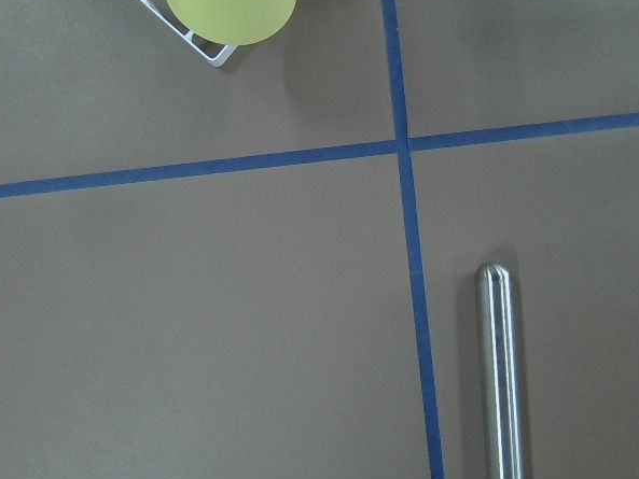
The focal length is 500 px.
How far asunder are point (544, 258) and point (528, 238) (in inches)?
0.75

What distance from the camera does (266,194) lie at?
0.369 metres

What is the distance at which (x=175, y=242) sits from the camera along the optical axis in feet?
1.220

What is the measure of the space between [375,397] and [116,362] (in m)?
0.195

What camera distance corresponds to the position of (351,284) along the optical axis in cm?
36.8

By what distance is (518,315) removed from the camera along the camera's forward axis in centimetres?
36.4

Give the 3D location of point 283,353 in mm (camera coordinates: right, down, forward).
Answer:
(-26, 85, 370)

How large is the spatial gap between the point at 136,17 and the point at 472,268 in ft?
1.009

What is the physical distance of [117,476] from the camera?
376 mm

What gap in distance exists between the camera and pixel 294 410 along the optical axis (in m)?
0.371

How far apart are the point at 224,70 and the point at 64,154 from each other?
0.135 metres

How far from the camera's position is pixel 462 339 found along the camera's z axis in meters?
0.366

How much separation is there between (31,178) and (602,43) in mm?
429

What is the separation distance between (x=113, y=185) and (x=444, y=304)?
0.851 ft

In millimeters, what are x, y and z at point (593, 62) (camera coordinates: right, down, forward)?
(196, -127, 360)

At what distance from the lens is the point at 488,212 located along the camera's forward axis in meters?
0.364

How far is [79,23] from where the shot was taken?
372mm

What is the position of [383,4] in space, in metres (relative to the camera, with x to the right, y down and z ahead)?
(0.046, -0.170, 0.364)
